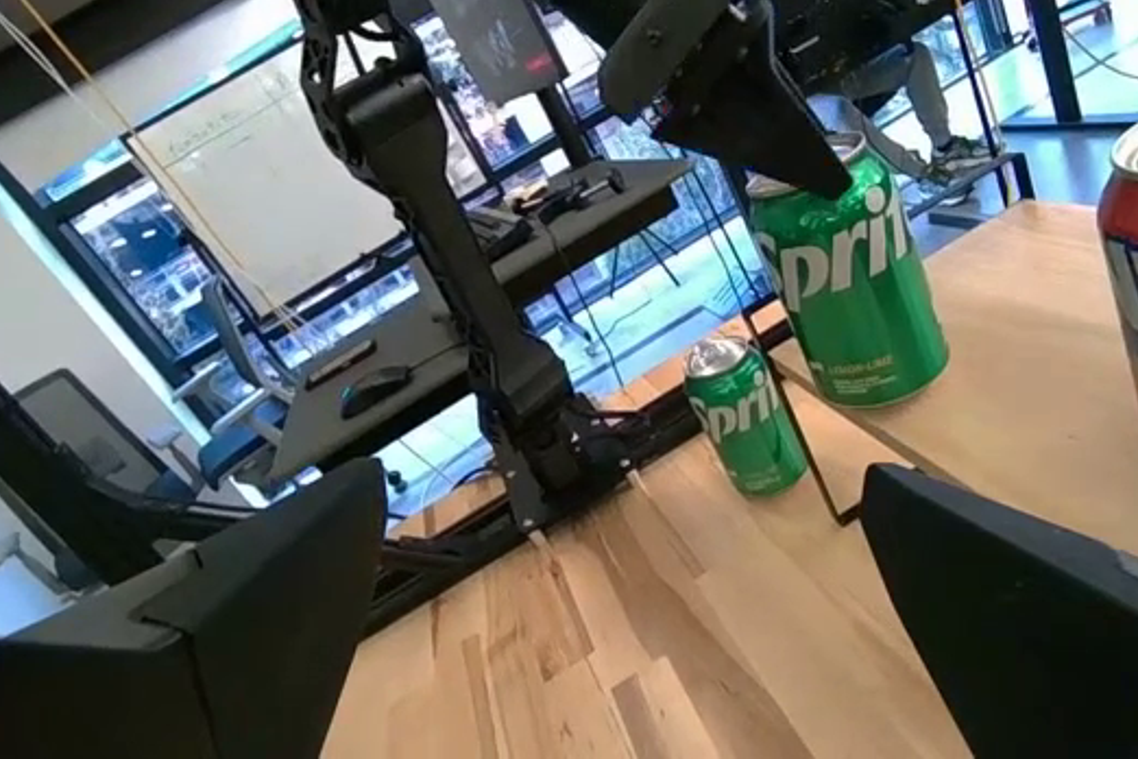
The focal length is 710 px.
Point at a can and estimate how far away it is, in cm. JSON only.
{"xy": [840, 258], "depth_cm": 30.7}
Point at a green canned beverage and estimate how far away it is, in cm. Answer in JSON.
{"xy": [729, 384], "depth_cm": 51.3}
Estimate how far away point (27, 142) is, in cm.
302.3
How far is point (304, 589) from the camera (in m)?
0.08
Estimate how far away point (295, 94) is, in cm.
306.0
